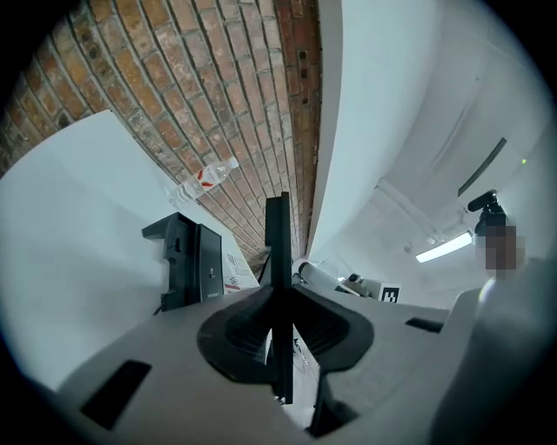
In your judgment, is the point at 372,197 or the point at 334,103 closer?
the point at 334,103

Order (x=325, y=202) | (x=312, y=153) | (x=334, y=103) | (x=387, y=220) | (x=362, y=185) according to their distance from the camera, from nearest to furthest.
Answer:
1. (x=334, y=103)
2. (x=312, y=153)
3. (x=325, y=202)
4. (x=362, y=185)
5. (x=387, y=220)

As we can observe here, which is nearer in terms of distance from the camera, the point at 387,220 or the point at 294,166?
the point at 294,166

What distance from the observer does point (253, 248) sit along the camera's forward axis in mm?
1223

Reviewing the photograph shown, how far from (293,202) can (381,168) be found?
50.59 inches

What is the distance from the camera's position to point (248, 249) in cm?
116.4

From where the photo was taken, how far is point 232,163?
36.1 centimetres

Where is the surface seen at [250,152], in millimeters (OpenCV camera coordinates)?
(-122, -297, 517)

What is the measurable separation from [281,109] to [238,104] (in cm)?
18.1

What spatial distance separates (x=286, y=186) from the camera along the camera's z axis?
833 millimetres

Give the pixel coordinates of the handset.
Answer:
[278,262]

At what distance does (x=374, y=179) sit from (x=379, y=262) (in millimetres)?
2482

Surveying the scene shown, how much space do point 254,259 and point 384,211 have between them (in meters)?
2.647

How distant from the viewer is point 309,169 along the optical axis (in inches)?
32.43

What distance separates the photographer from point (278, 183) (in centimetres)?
77.3

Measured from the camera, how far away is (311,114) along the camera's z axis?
1.681 ft

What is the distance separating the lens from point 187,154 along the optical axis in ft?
1.229

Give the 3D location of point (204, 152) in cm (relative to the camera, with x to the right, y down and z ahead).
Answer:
(-27.0, -25.1, 40.6)
